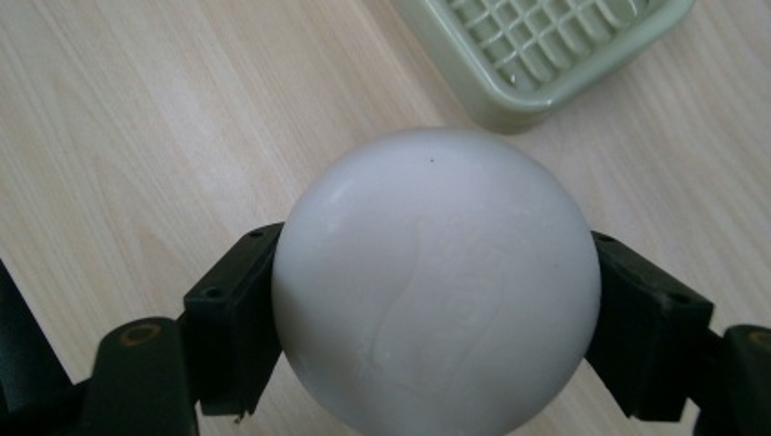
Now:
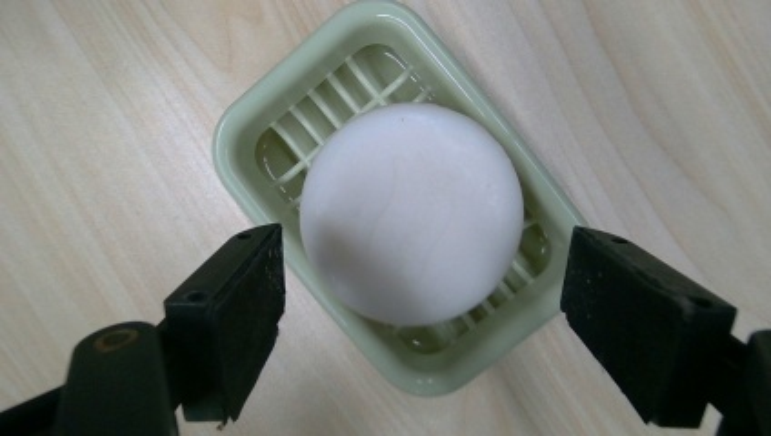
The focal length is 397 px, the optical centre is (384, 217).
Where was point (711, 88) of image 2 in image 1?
out of view
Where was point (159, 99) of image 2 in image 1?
out of view
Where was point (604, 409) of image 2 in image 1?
[697, 182]
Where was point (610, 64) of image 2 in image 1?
out of view
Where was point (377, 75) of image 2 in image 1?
out of view
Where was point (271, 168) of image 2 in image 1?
out of view
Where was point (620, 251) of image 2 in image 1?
on the gripper
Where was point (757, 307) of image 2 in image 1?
out of view
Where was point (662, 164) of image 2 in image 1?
out of view
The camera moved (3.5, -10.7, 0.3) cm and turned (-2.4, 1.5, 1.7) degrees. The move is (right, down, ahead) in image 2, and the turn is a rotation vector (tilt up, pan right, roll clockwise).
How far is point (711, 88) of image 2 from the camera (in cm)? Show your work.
Match in image 1: out of view, so can't triangulate
Depth by eye ~ 15.2 cm
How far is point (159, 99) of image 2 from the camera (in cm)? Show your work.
Match in image 1: out of view, so can't triangulate
Depth by eye ~ 16.3 cm
